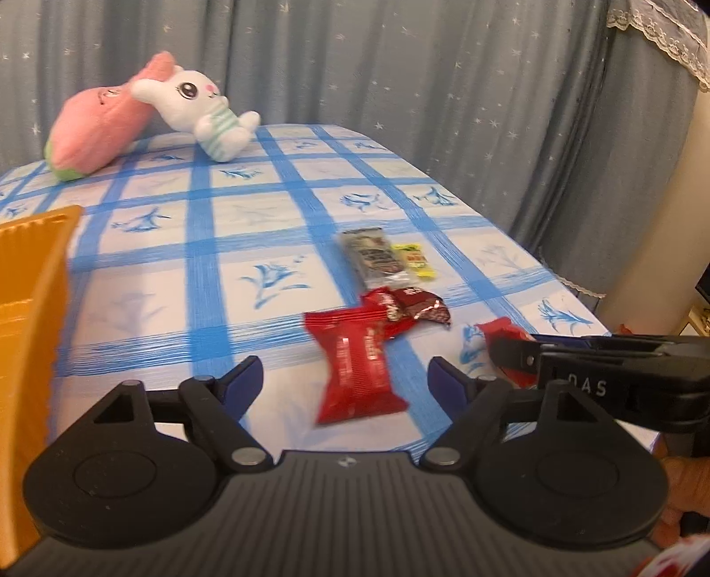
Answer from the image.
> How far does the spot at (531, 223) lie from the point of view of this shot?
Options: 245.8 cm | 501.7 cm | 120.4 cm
120.4 cm
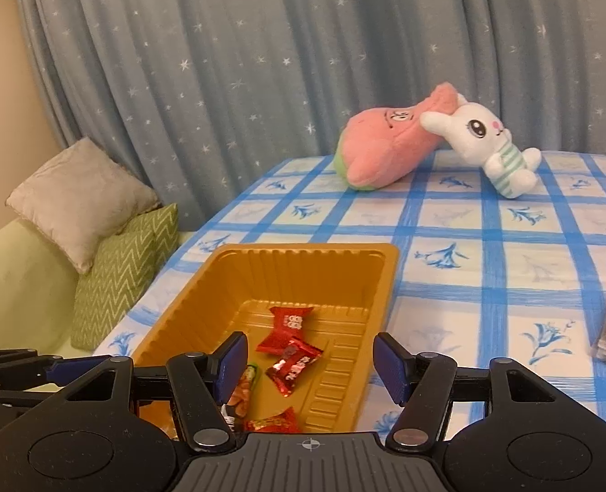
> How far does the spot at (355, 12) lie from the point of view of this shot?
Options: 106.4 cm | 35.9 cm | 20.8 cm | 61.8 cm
61.8 cm
